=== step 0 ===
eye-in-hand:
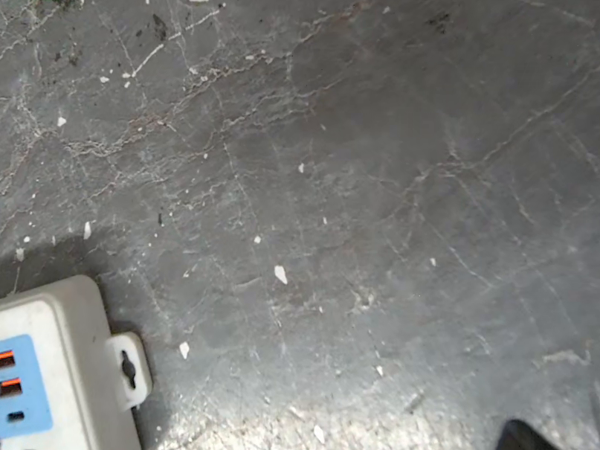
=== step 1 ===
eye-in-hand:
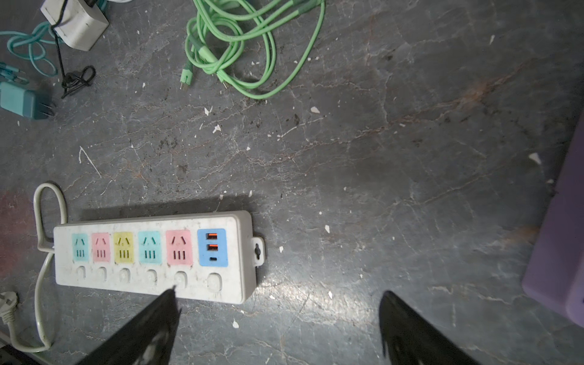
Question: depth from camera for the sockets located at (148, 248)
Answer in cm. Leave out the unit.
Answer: 22.5

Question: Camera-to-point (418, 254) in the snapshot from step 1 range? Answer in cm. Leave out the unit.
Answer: 16.5

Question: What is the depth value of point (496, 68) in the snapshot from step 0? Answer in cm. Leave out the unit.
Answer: 16.7

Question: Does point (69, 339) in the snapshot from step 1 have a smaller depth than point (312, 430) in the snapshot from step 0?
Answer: no

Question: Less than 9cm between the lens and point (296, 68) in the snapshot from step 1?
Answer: no

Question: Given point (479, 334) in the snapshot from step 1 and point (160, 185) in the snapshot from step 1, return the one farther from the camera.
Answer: point (160, 185) in the snapshot from step 1

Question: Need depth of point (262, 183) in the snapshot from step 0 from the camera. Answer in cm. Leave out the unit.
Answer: 18.8

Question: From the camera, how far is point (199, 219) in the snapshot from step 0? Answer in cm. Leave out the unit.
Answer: 19.5

